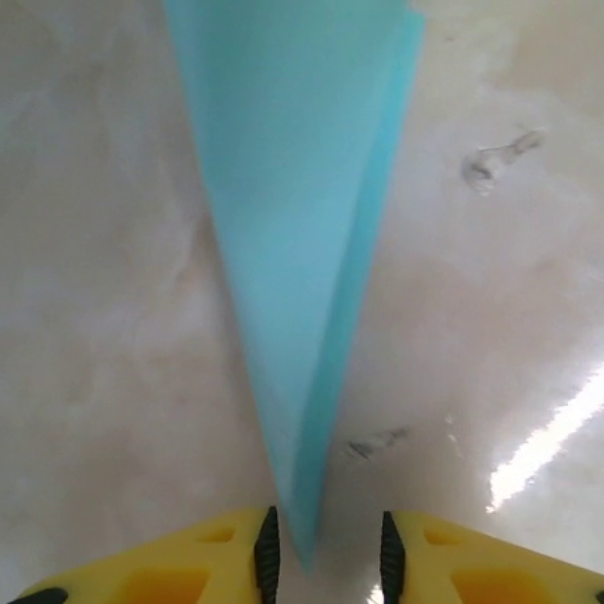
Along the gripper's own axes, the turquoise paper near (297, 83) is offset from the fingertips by 1cm to the left, 7cm up and 3cm forward.
